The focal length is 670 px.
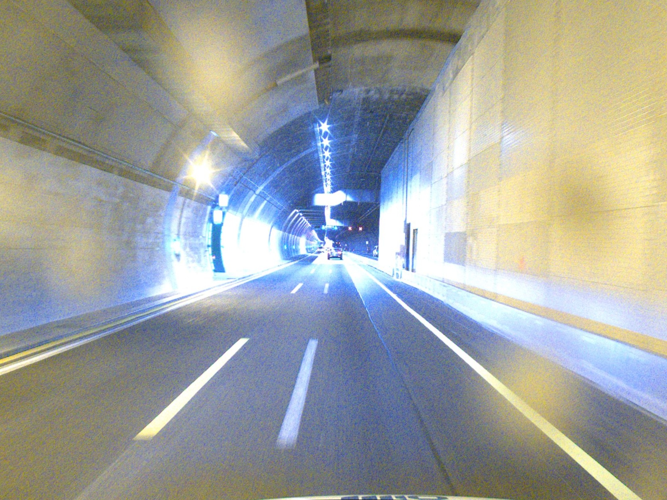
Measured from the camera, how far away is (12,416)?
621 cm

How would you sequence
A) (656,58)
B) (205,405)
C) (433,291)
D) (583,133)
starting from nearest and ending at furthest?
(205,405)
(656,58)
(583,133)
(433,291)

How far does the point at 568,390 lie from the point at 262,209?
137 feet

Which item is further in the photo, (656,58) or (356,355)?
(356,355)

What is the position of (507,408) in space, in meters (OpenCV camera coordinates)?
(1.73, 1.50, 6.64)

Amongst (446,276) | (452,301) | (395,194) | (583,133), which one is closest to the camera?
(583,133)

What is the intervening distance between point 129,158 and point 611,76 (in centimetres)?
1137

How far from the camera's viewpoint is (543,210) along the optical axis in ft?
41.8

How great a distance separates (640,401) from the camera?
6615mm

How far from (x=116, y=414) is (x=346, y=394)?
2.29 m

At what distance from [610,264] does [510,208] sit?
5.80 m

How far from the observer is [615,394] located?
7167mm

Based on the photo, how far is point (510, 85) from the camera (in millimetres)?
15674

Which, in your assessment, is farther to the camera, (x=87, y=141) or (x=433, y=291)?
(x=433, y=291)

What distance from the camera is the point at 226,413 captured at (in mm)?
6446

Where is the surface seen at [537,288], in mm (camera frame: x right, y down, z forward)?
(3966, 712, 12952)

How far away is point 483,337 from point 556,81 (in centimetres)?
469

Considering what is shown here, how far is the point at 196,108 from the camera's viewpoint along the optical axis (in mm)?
18174

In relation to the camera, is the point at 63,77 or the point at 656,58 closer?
the point at 656,58

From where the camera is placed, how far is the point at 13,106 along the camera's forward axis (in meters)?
10.7

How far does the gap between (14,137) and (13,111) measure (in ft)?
1.47

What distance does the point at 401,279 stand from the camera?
102 ft

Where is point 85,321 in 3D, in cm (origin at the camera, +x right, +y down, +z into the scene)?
(-466, 129, 1285)
